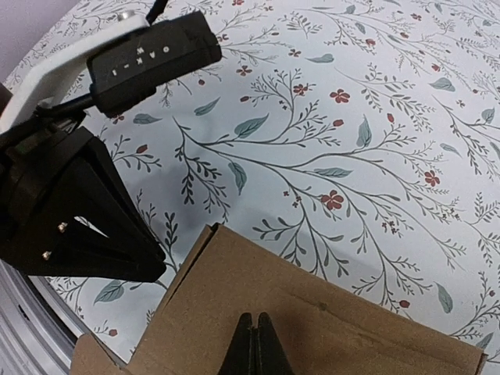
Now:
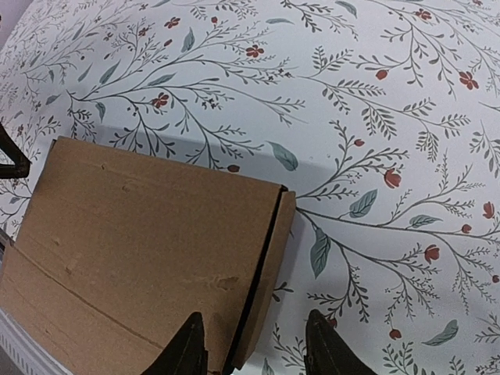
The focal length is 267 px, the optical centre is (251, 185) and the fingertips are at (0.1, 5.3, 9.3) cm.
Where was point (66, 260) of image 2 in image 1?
out of view
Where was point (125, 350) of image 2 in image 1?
out of view
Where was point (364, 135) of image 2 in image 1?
[496, 287]
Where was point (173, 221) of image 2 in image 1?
out of view
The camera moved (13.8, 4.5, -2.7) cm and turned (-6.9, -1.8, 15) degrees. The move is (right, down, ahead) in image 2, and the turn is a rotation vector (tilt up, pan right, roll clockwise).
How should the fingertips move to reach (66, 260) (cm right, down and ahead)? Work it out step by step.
In image 1: out of view, so can't triangulate
Depth ~ 12.8 cm
Right of the camera ~ -11.0 cm
Down from the camera ~ 4.4 cm
Offset = (right, down, depth) - fingertips = (-11.0, 4.4, 12.8) - (0.1, 5.3, 9.3) = (-11.1, -0.9, 3.5) cm
Between the fingers? no
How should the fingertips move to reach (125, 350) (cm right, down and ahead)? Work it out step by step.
In image 1: out of view, so can't triangulate
Depth ~ 10.7 cm
Right of the camera ~ -6.4 cm
Down from the camera ~ 8.3 cm
Offset = (right, down, depth) - fingertips = (-6.4, 8.3, 10.7) - (0.1, 5.3, 9.3) = (-6.5, 3.0, 1.4) cm
Between the fingers? no
